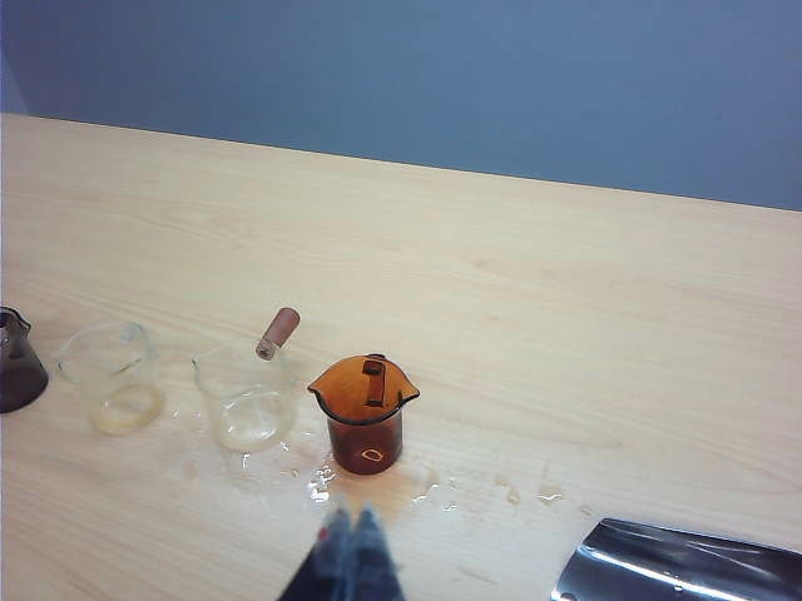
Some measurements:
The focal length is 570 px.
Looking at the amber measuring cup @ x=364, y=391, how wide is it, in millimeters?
Looks like 61 mm.
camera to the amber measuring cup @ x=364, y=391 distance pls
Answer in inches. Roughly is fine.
About 15 in from the camera.
